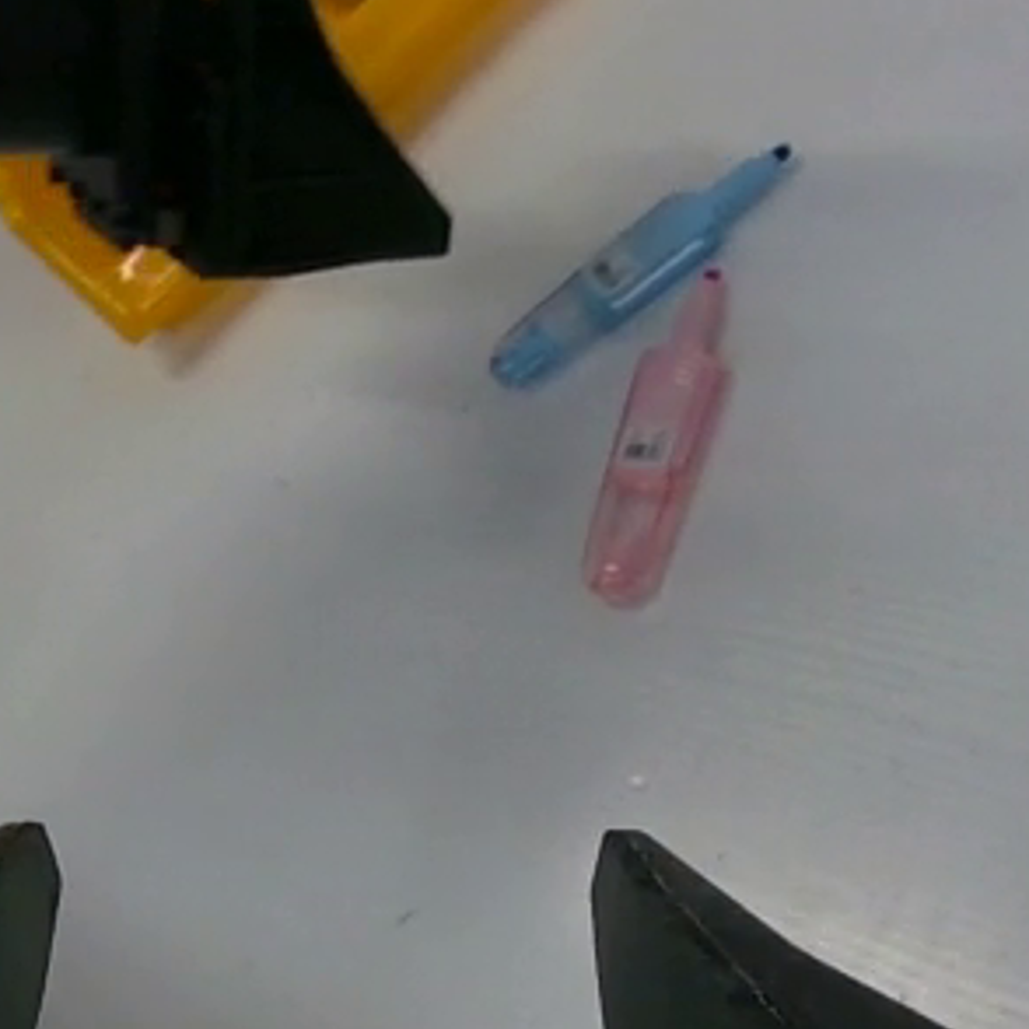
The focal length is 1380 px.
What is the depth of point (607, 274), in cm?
44.9
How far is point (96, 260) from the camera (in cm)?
54.5
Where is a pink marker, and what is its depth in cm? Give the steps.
Location: (677, 397)
Endpoints: (619, 422), (706, 451)
Span in pixels = √((706 − 619)² + (451 − 422)²) = 92 px
True span ≈ 2.8 cm
Distance from the camera = focal length × true span ÷ span in pixels = 1380 × 2.8 ÷ 92 = 42.0 cm
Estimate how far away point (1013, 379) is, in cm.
37.6
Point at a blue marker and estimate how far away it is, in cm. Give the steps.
Location: (684, 229)
Endpoints: (498, 379), (787, 148)
Span in pixels = √((787 − 498)² + (379 − 148)²) = 370 px
True span ≈ 11.7 cm
Distance from the camera = focal length × true span ÷ span in pixels = 1380 × 11.7 ÷ 370 = 43.6 cm
